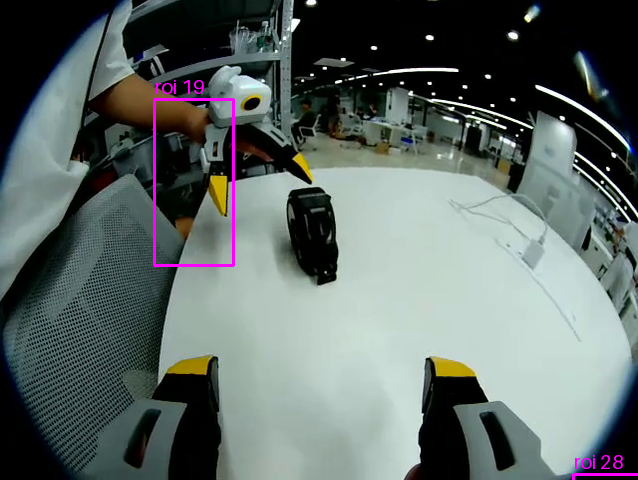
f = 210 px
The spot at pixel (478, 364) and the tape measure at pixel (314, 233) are 8.9in apart.
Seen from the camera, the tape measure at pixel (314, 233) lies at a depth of 9.1in.
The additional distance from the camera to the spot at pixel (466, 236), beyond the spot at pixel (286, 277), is 2.4in.
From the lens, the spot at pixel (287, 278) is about 9.6in away.
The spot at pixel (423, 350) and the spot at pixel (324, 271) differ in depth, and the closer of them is the spot at pixel (423, 350).
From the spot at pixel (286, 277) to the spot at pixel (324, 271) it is 1.8in.
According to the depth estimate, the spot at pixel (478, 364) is 5.7in from the camera.
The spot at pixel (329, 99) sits 173.5in from the camera.
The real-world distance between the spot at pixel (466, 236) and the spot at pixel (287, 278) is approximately 12.1in.
